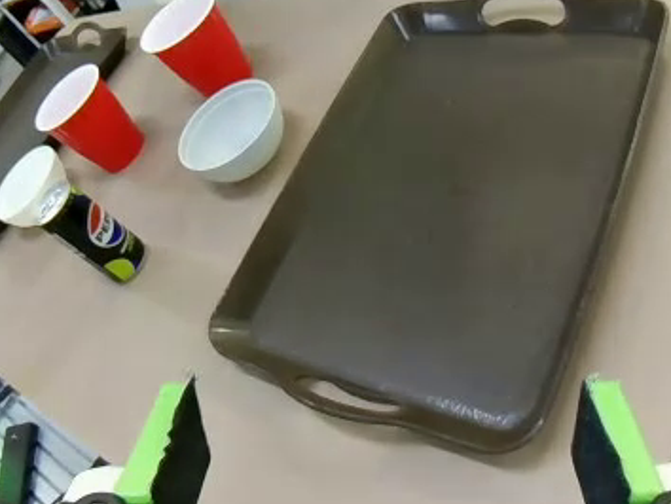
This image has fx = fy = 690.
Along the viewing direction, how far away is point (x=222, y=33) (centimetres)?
70.5 centimetres.
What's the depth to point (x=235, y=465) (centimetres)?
49.9 centimetres.
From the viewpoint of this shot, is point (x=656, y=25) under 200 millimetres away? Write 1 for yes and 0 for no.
0
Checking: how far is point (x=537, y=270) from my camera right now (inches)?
18.0 inches.
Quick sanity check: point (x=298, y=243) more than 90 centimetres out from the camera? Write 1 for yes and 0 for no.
0
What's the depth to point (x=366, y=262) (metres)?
0.535 metres.
